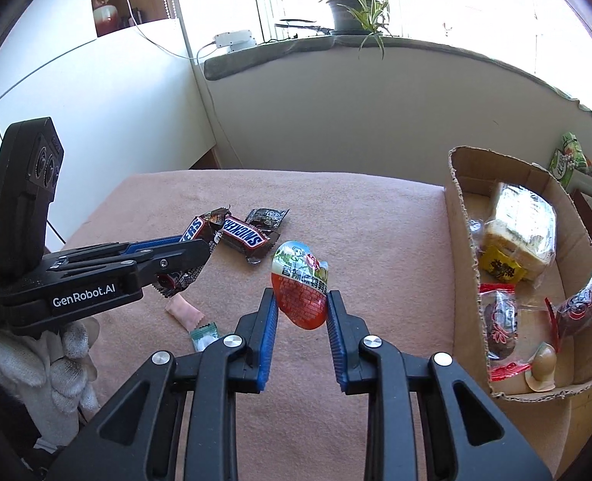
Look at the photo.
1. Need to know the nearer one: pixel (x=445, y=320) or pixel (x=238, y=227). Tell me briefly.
It's pixel (x=445, y=320).
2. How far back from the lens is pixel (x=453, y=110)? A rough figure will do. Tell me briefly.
Somewhere near 0.45 m.
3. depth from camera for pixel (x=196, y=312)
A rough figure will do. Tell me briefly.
I'd say 0.20 m.
